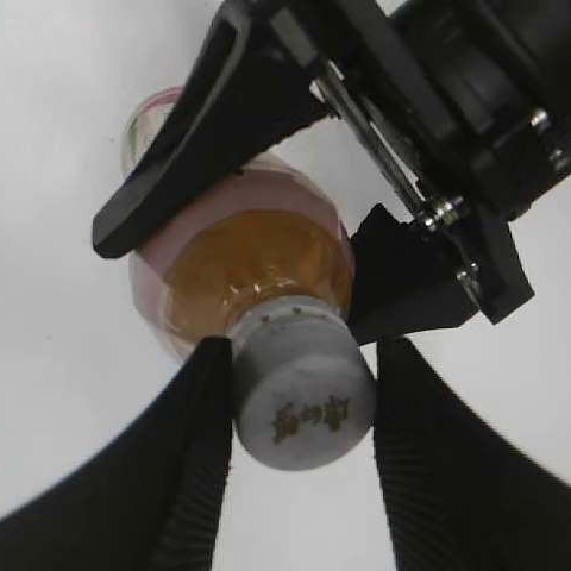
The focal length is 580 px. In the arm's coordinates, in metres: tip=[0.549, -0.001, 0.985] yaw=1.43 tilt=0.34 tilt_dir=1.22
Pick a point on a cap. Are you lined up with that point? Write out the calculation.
Cap: pixel (303, 403)
Going straight down, the gripper lands at: (306, 386)
Error right in the image ~ -0.004 m
Error up in the image ~ 0.005 m (measured parallel to the ground, though from here the point appears below the landing spot)
Image right, in the arm's axes = (cos(yaw), sin(yaw)) = (cos(1.43), sin(1.43)) = (0.140, 0.990)
Image up, in the arm's axes = (-sin(yaw), cos(yaw)) = (-0.990, 0.140)
Move = error right * image right + error up * image up = -0.004 * (0.140, 0.990) + 0.005 * (-0.990, 0.140) = (-0.006, -0.003) m
Target = tip + move = (0.549, -0.001) + (-0.006, -0.003) = (0.543, -0.004) m
Distance to move = sqrt((-0.006)**2 + (-0.003)**2) = 0.007 m
Lined up (within 0.02 m)? 0.007 < 0.02, so yes
